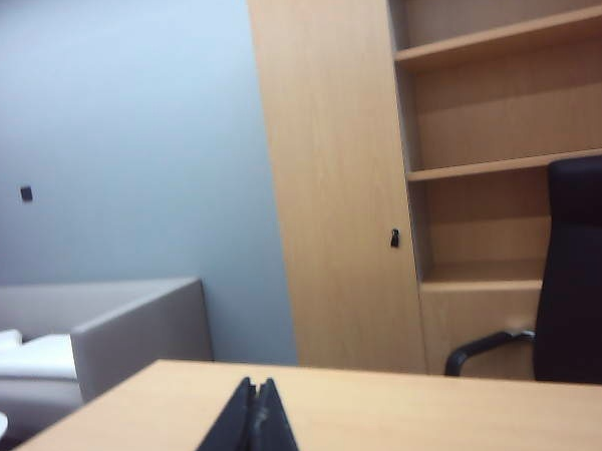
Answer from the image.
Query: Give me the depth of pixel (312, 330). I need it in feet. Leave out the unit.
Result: 6.1
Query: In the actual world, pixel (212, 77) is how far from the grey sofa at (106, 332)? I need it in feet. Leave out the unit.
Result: 4.3
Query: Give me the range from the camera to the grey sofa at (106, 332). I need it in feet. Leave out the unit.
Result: 6.4
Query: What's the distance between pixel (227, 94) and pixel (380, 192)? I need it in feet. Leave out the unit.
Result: 3.5
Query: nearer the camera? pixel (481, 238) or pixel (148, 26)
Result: pixel (481, 238)
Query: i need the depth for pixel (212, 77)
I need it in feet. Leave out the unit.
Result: 7.6
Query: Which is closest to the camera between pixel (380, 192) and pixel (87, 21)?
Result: pixel (380, 192)
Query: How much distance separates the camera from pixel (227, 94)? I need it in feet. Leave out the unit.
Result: 7.6
